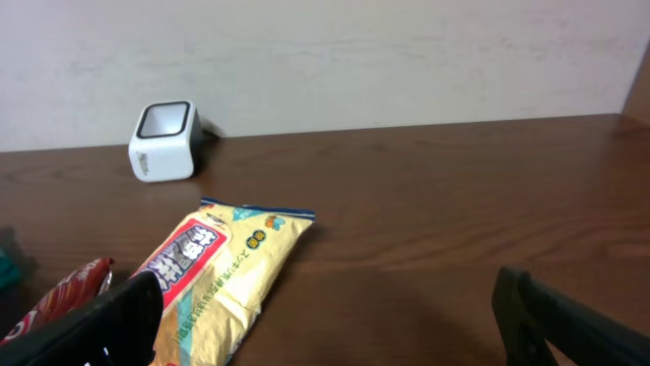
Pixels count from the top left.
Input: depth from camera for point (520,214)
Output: It's 37.2 cm away.
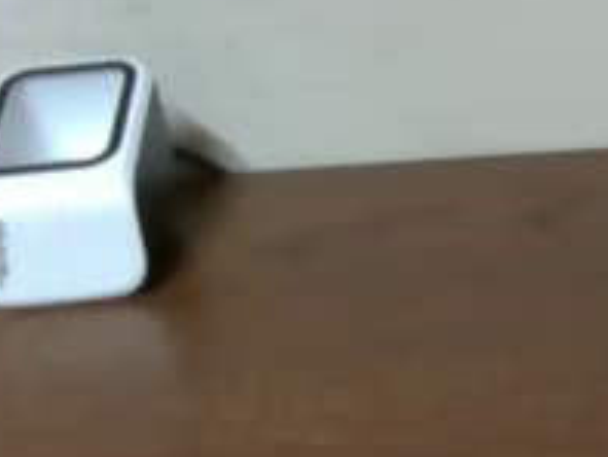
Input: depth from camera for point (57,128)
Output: It's 54.8 cm away.
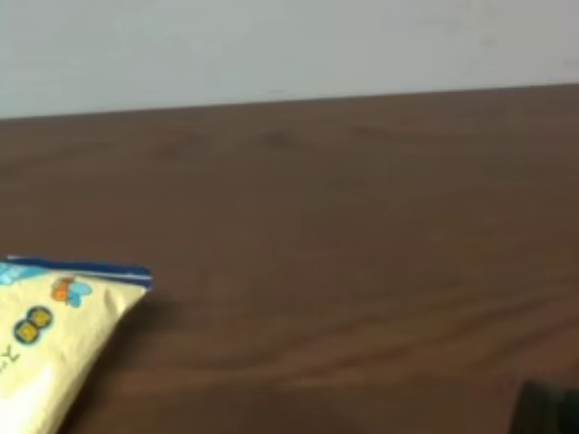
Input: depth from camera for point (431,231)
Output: It's 44.1 cm away.
